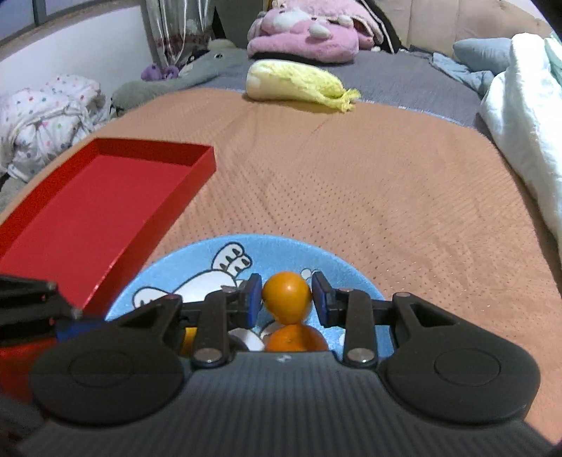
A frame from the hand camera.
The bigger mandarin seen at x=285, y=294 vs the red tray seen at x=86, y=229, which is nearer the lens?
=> the bigger mandarin
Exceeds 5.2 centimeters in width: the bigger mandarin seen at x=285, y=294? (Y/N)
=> N
